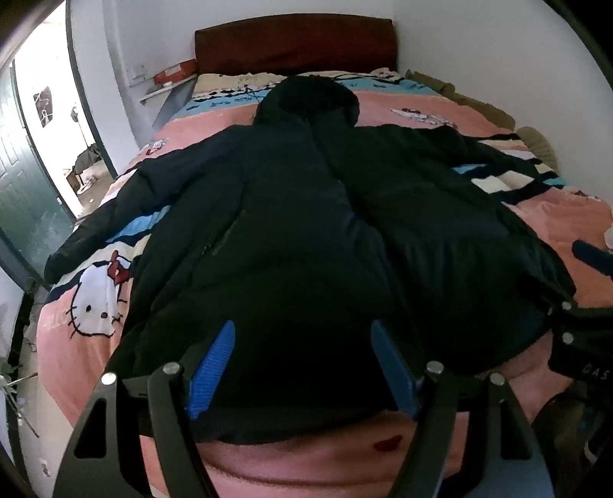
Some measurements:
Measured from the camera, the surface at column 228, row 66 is 118 cm away.
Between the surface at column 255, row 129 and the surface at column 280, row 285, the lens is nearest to the surface at column 280, row 285.
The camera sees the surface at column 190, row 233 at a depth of 24 cm.
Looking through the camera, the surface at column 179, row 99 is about 118 cm away.
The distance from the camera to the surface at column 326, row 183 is 31 cm.
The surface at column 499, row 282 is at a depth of 15 cm.
